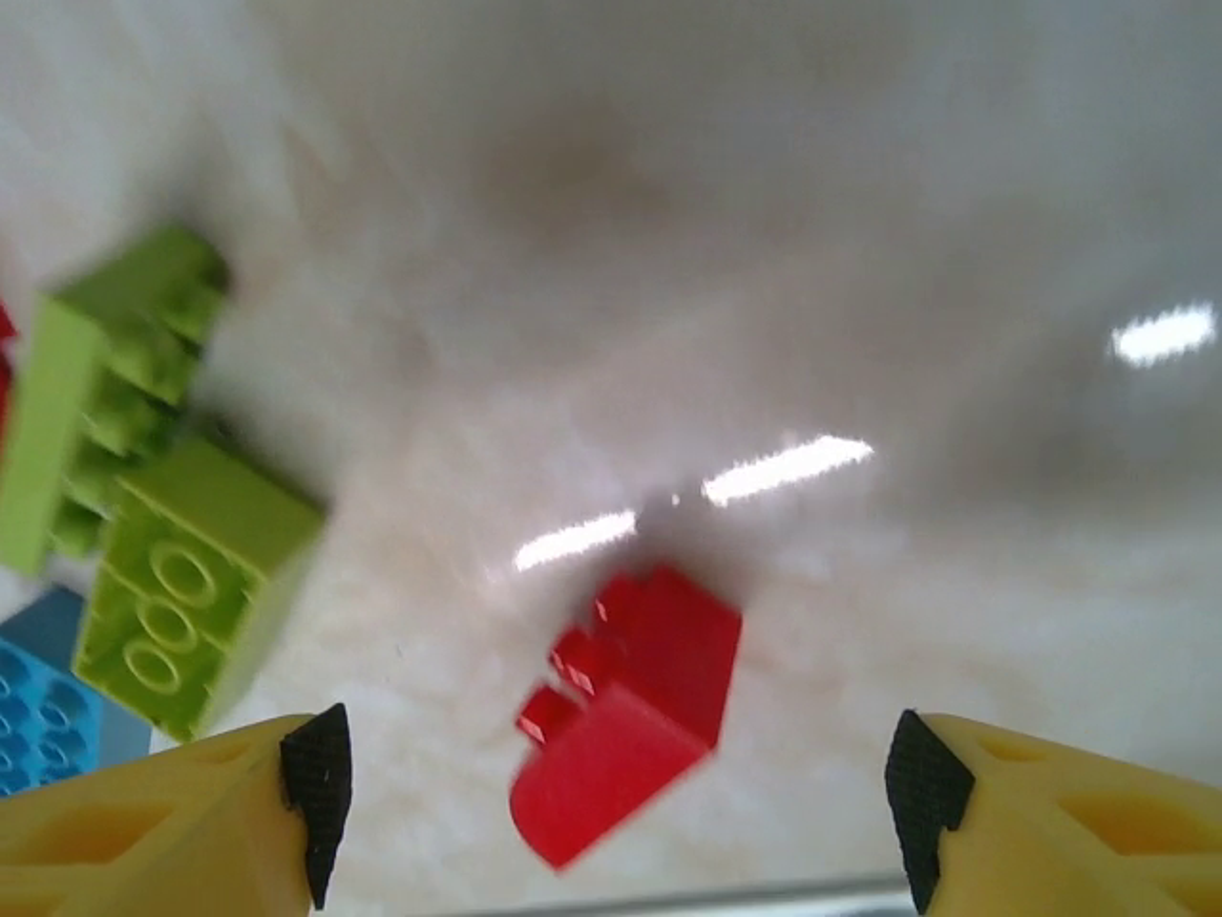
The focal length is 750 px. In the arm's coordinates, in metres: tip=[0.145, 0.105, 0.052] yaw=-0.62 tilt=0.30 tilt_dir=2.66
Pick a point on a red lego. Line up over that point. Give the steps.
Red lego: pixel (629, 709)
Where the gripper would land: (690, 548)
Gap right in the picture ≈ -0.003 m
Gap up in the picture ≈ -0.010 m
Picture right, in the arm's axes = (cos(yaw), sin(yaw)) = (cos(-0.62), sin(-0.62)) = (0.814, -0.581)
Picture up, in the arm's axes = (-sin(yaw), cos(yaw)) = (0.581, 0.814)
Move = gap right * picture right + gap up * picture up = -0.003 * (0.814, -0.581) + (-0.010) * (0.581, 0.814) = (-0.008, -0.006) m
Target = tip + move = (0.145, 0.105) + (-0.008, -0.006) = (0.137, 0.099) m
Distance to move = sqrt((-0.008)^2 + (-0.006)^2) = 0.010 m
Already lined up (within 0.02 m)? 0.010 < 0.02, so yes
